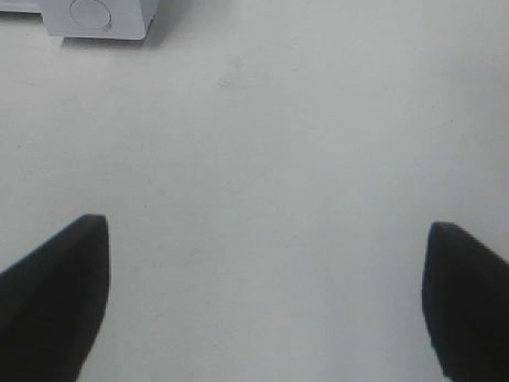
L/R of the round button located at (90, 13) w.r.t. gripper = left
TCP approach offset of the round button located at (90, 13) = 405 millimetres
